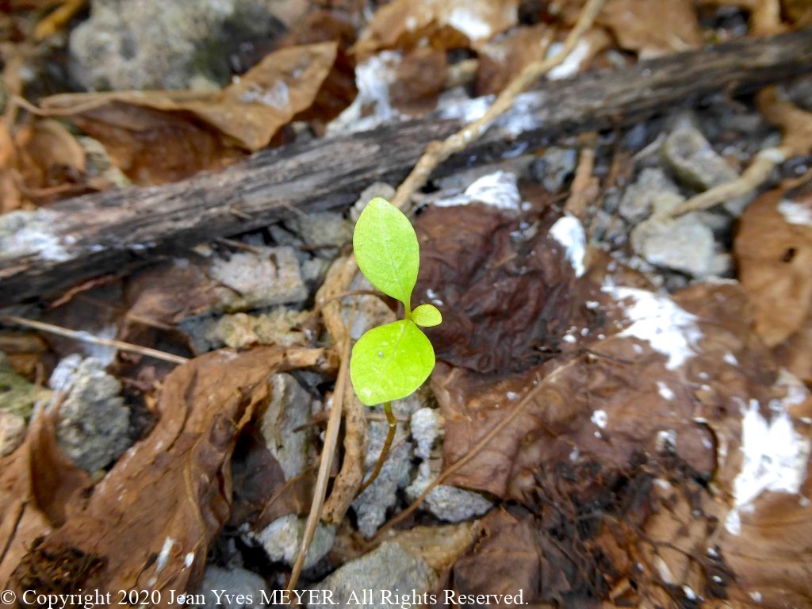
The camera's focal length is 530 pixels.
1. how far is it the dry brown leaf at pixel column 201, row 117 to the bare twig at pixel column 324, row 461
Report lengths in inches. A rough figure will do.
Best guess: 4 in.
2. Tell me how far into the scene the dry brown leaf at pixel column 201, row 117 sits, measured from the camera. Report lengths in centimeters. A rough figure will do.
I'd estimate 15 cm.
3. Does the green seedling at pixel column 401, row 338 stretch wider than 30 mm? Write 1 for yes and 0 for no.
0
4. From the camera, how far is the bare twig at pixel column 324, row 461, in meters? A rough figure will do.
That's 0.11 m.
